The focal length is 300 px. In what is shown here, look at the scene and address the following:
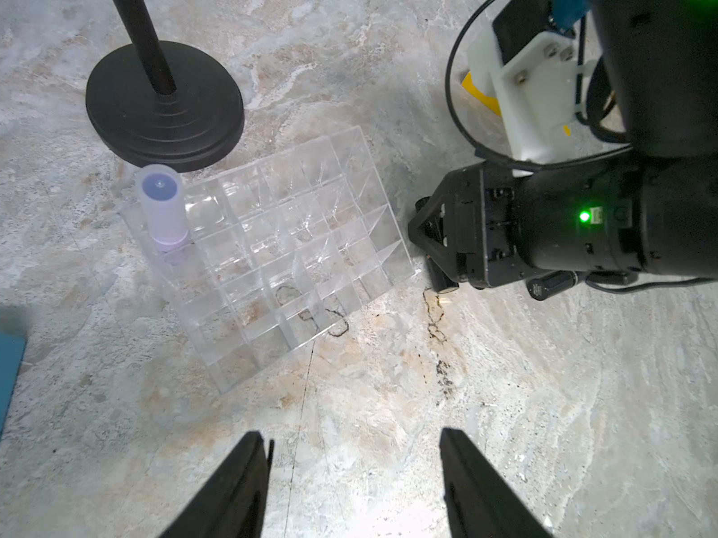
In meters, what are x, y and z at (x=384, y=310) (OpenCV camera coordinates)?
(0.021, 0.032, 0.245)

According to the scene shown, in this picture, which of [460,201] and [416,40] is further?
[416,40]

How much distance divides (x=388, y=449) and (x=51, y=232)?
27.0 cm

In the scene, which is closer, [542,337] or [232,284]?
[232,284]

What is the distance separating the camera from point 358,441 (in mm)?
210

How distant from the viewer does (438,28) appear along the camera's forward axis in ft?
1.254

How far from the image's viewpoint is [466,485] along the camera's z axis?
73 millimetres

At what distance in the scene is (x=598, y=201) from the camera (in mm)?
150

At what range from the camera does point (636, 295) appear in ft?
1.071

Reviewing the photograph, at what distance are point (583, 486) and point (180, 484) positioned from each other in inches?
11.74

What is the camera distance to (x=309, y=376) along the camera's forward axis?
0.705 ft

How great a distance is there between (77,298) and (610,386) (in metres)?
0.433

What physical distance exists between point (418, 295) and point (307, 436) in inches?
5.23

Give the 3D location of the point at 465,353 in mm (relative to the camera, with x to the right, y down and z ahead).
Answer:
(88, 66, 252)

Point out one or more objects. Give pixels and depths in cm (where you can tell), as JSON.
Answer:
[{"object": "clear organizer", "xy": [284, 251]}, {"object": "lavender lipstick", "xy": [163, 210], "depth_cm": 12.8}]

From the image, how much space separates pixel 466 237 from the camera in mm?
199

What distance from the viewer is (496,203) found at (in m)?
0.190

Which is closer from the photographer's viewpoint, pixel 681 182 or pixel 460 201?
pixel 681 182
